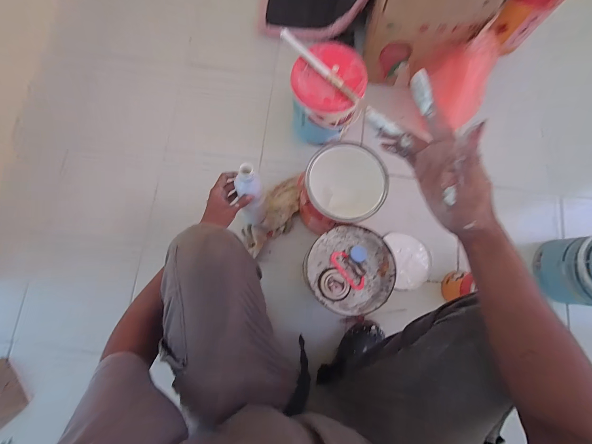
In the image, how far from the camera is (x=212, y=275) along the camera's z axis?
0.339 meters

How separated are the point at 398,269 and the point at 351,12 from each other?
76.0 centimetres

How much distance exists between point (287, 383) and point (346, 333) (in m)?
0.308

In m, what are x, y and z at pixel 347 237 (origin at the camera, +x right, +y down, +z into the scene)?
(0.103, 0.031, 0.515)

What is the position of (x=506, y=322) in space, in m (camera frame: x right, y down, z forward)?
(0.247, 0.118, 0.299)

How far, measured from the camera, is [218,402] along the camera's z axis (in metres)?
0.364

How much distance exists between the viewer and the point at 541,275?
27.56 inches

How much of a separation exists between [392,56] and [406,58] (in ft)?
0.132

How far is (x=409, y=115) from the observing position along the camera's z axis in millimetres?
806

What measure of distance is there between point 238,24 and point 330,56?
1.542 feet

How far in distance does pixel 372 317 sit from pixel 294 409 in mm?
391

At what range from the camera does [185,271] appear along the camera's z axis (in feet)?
1.090

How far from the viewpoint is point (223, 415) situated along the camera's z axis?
363 millimetres

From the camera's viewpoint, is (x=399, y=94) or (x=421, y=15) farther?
(x=399, y=94)

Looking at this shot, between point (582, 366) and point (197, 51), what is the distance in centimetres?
113.8

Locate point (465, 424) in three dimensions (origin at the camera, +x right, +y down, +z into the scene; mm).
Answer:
(243, 290, 366)

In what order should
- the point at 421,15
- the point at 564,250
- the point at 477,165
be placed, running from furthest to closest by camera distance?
the point at 564,250
the point at 421,15
the point at 477,165

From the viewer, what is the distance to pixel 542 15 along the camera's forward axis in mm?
708

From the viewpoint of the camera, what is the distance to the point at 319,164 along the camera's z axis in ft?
2.067

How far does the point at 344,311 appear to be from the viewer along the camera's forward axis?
490 mm

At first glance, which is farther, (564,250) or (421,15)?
(564,250)

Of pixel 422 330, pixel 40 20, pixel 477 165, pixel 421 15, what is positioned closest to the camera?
pixel 477 165

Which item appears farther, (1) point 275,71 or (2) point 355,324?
(1) point 275,71
